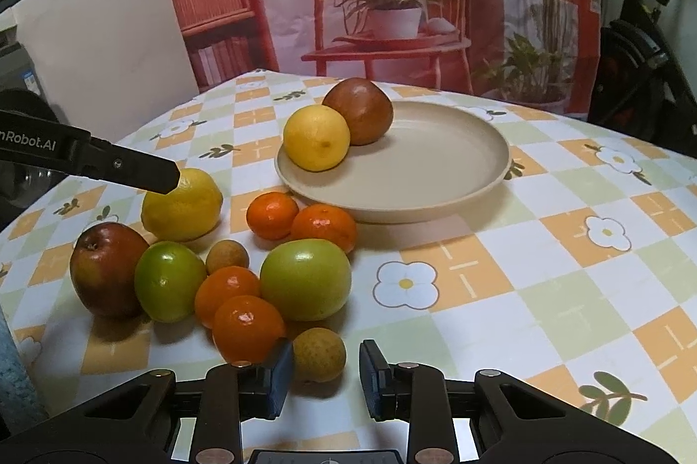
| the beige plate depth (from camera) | 299 mm |
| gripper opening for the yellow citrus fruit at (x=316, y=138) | 57 mm |
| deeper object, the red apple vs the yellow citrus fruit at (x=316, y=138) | the yellow citrus fruit |
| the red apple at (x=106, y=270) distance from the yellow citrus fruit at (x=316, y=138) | 183 mm |
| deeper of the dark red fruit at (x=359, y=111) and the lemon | the dark red fruit |
